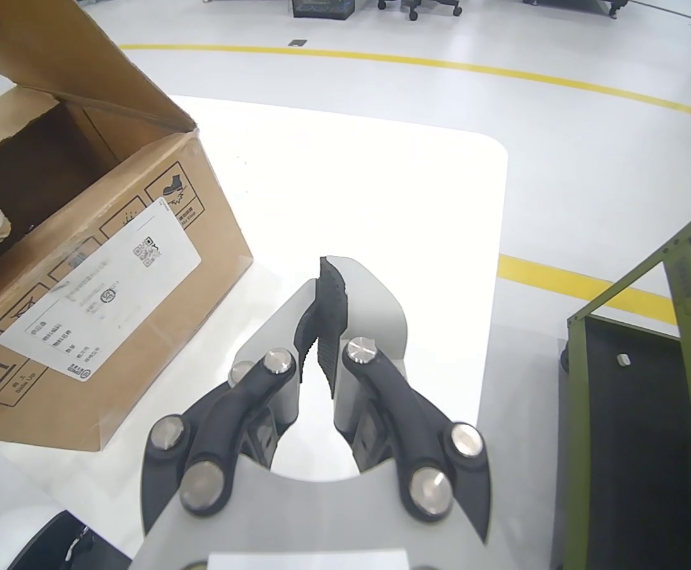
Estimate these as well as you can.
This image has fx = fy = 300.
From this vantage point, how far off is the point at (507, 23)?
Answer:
220.2 centimeters
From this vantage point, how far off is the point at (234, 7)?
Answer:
260.9 centimeters
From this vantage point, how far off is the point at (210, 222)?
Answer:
26.6 centimeters
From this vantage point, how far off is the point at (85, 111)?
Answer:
26.7 centimeters
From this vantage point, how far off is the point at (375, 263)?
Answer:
33.9 centimeters
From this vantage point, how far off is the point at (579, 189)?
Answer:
125.2 centimeters
